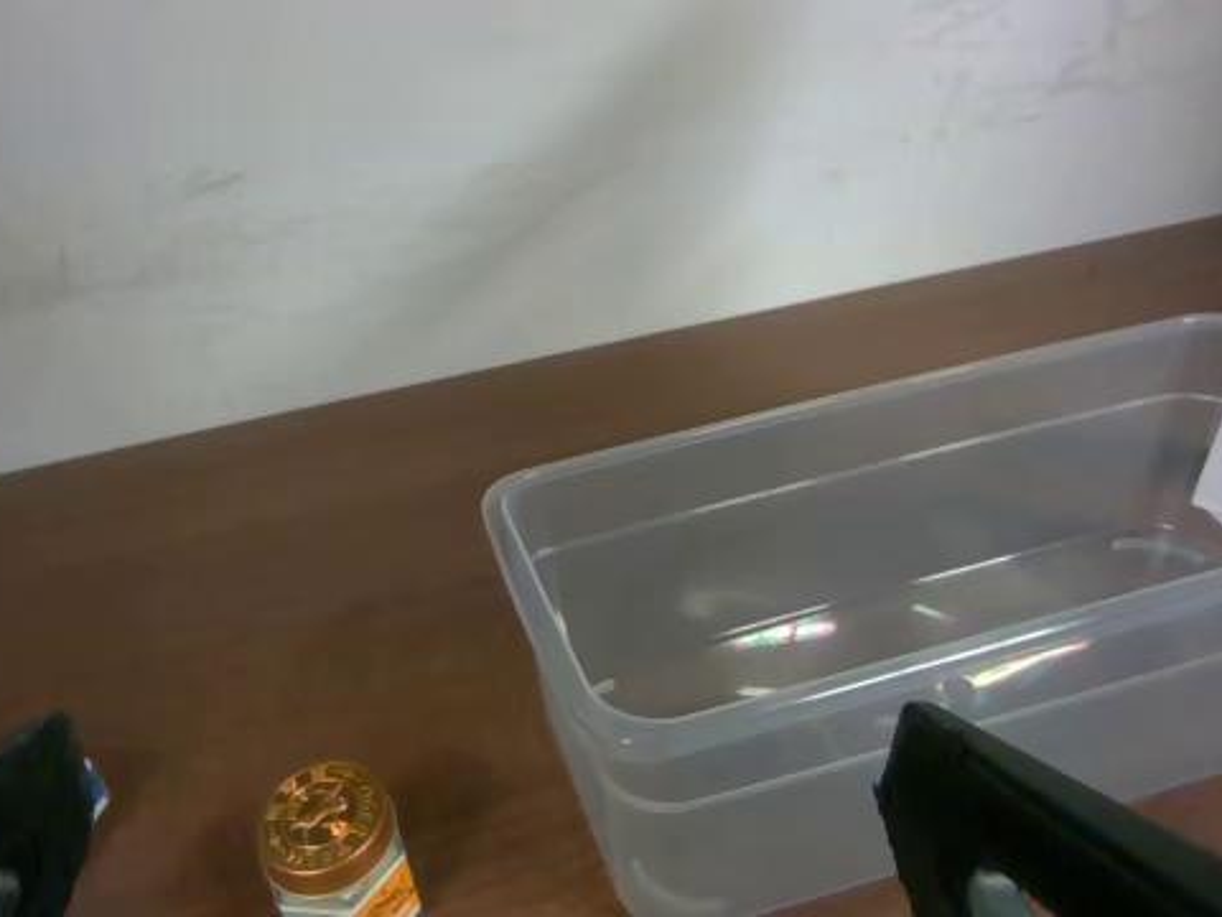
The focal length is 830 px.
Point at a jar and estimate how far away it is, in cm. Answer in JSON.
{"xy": [334, 836], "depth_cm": 23.2}
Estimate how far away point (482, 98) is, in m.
0.56
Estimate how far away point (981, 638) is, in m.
0.20
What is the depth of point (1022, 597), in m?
0.35
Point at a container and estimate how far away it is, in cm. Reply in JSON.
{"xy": [747, 464], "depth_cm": 31.3}
